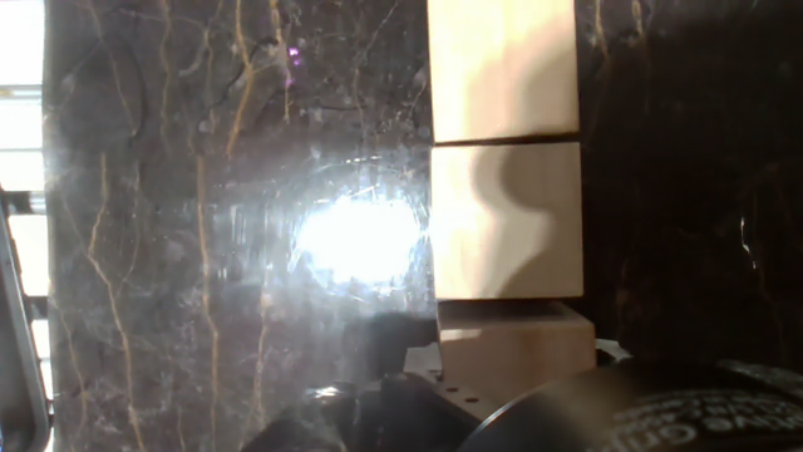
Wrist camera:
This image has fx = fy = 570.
[request] Camera distance of the block @ 506,225? (in metres)
[reply] Somewhere near 0.186 metres.
[request] How far does the tan cube @ 517,345 lie from the point of view of this shot? (in metres)
[reply] About 0.175 metres.
[request] will need to grip the block @ 506,225, how wide is it
(in metres)
[reply] 0.049 metres
